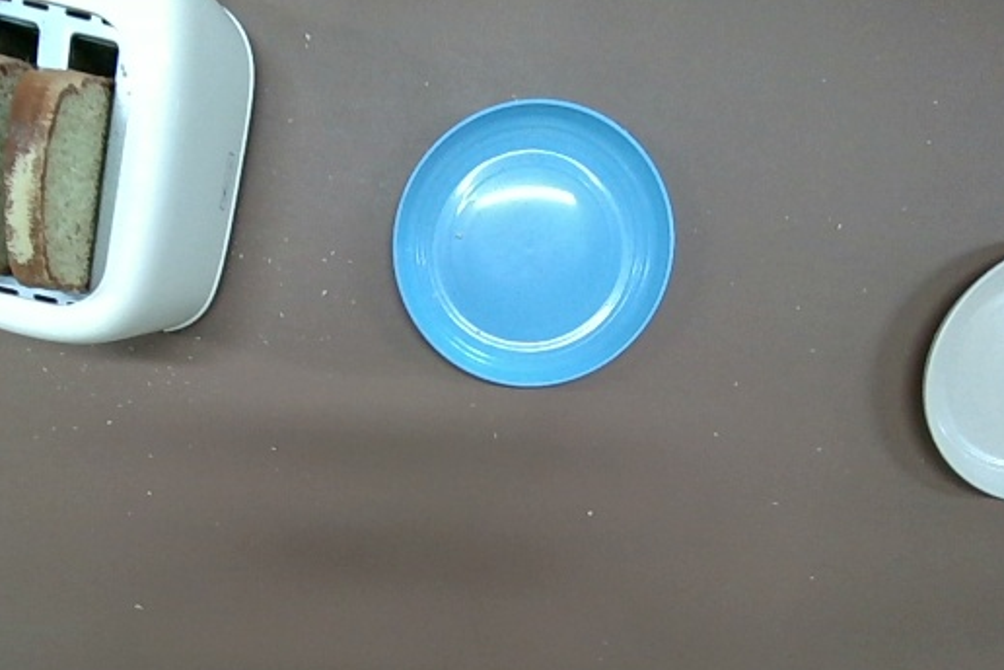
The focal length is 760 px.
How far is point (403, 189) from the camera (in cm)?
54.8
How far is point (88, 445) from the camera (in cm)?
59.7
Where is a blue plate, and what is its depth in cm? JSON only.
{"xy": [534, 226], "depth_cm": 54.6}
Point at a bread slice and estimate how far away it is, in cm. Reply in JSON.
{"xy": [63, 106], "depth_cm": 34.0}
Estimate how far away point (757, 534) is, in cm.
60.3
